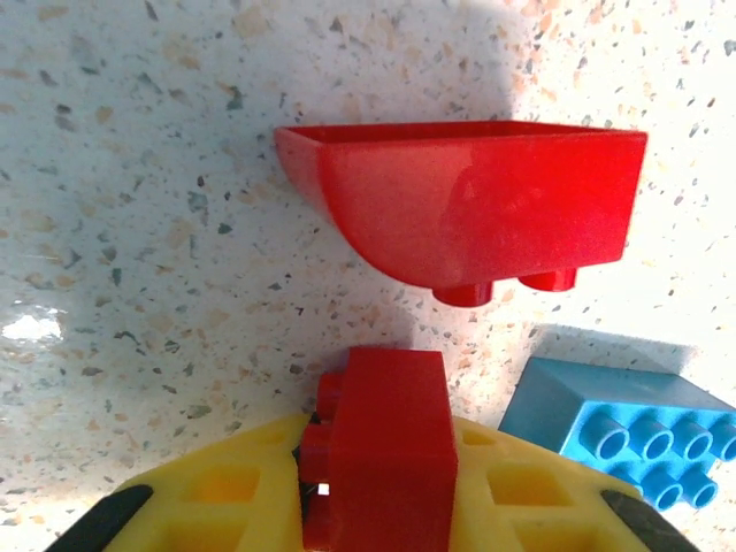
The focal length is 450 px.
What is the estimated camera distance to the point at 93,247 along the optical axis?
71mm

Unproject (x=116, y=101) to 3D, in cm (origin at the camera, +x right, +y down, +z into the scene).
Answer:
(-3.7, -2.6, 6.6)

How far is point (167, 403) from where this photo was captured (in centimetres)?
8.5

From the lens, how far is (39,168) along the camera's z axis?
0.07 meters

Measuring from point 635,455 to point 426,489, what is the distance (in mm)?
75

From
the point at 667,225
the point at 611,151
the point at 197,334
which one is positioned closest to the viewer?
the point at 611,151

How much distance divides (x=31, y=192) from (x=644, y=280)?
0.444ft

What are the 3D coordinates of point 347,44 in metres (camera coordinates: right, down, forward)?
(-0.003, -0.038, 0.073)

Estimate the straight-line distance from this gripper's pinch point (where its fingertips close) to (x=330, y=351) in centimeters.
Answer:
2.1

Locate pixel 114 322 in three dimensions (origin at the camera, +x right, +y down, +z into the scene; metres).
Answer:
(-0.044, 0.008, 0.076)

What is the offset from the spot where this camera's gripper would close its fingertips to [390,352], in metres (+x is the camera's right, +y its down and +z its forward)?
(0.003, -0.018, -0.001)

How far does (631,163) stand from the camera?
6.2 centimetres

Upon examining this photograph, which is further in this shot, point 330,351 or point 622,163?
point 330,351

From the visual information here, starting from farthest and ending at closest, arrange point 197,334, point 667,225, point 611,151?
point 667,225, point 197,334, point 611,151

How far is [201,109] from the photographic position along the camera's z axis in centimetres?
7.0

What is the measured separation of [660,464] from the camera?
11.8 cm

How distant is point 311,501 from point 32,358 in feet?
0.17

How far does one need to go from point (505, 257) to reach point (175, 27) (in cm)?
5.8

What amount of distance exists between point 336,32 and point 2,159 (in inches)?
2.09

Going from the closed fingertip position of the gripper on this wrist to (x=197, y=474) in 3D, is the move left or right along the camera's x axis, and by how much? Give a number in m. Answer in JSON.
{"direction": "left", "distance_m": 0.027}

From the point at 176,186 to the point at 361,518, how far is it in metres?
0.06

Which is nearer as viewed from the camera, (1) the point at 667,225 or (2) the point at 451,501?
(2) the point at 451,501

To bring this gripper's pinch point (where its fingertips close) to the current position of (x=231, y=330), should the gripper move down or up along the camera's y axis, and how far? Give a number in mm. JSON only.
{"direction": "up", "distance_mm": 24}

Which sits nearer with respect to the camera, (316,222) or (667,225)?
(316,222)

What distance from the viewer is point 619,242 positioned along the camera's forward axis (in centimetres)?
6.7

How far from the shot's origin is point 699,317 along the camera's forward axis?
0.435 feet

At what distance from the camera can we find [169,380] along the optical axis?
0.08 meters
